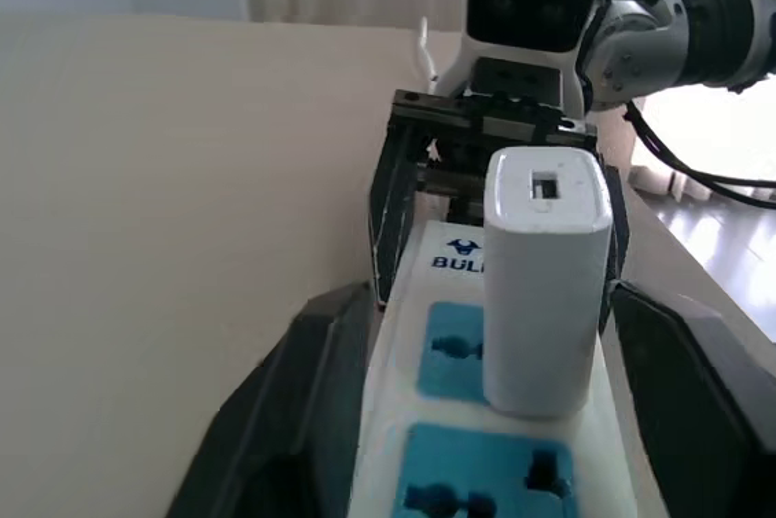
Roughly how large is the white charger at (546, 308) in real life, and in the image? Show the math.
Real size ~ 5.4 cm
Edges: (545, 417), (549, 147)
Apparent size = sqrt((549 - 545)**2 + (417 - 147)**2) = 270 px
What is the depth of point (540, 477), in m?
0.097
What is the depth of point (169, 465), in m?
0.136
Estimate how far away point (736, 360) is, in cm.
7.1
